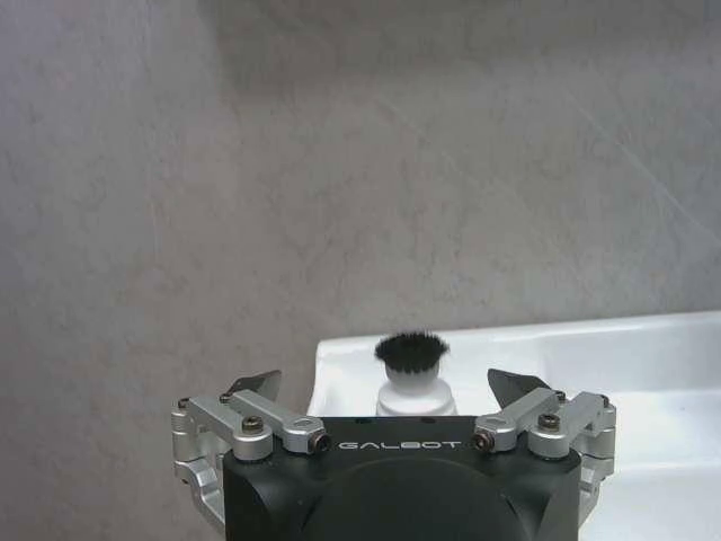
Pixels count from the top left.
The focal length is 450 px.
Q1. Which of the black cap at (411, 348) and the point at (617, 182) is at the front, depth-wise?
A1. The black cap at (411, 348), it seems.

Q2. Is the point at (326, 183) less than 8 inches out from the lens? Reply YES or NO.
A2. NO

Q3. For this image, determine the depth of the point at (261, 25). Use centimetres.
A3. It's about 38.3 centimetres away.

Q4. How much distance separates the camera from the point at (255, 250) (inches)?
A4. The depth is 17.0 inches.

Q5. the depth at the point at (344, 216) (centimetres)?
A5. 41.9 centimetres from the camera.

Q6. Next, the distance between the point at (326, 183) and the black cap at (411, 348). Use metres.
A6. roughly 0.241 metres

